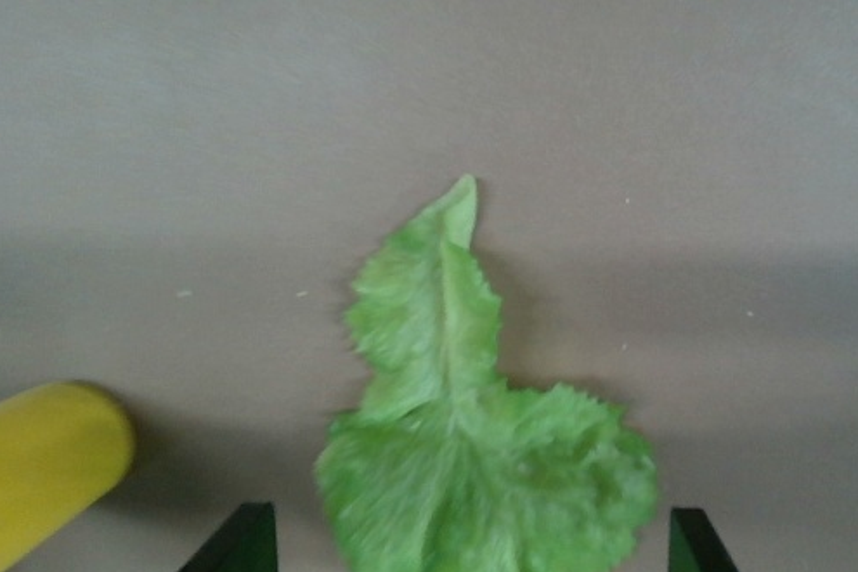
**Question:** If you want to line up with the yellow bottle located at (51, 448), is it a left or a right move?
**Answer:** left

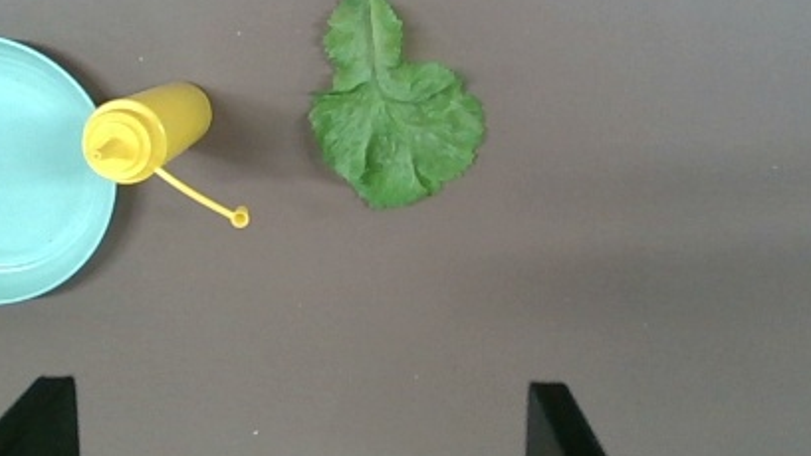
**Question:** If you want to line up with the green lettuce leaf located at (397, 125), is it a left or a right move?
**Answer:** right

